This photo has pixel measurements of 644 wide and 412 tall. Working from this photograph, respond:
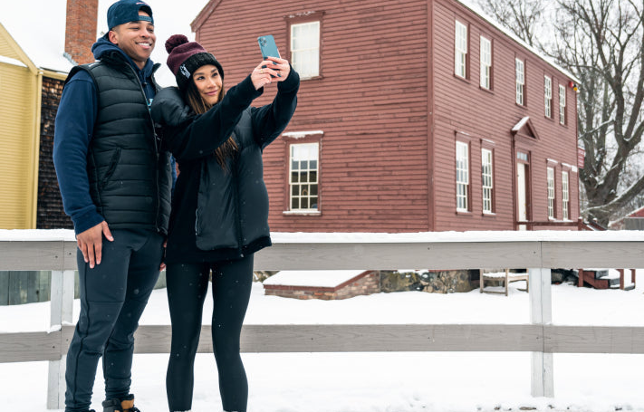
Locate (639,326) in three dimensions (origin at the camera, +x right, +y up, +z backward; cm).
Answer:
(208, -79, -406)

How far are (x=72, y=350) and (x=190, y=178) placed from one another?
97 centimetres

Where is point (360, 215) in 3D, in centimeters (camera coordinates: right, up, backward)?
(90, -24, -1484)

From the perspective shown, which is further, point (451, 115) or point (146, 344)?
point (451, 115)

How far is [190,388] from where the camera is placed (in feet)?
9.61

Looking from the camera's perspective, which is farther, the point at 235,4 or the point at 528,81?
the point at 528,81

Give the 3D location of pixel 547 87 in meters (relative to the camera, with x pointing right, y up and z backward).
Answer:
(7.91, 4.16, -22.02)

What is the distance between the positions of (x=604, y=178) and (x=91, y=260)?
103 ft

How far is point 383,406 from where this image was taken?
4075 millimetres

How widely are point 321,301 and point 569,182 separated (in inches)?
604

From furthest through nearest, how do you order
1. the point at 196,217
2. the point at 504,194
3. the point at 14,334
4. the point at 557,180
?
the point at 557,180
the point at 504,194
the point at 14,334
the point at 196,217

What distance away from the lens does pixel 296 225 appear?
15.6m

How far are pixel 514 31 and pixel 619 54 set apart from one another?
558cm

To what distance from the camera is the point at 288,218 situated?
15670 mm

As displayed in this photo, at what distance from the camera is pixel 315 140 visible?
51.0 feet

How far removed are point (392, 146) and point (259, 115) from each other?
11.9 metres

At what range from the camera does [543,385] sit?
4211 millimetres

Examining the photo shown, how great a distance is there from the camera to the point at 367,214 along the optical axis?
14799 mm

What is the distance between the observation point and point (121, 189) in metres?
2.95

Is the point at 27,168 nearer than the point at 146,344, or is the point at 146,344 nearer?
the point at 146,344

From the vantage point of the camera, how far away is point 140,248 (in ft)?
9.93

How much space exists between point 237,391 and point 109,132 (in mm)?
1346

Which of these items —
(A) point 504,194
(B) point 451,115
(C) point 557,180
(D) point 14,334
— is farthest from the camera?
(C) point 557,180
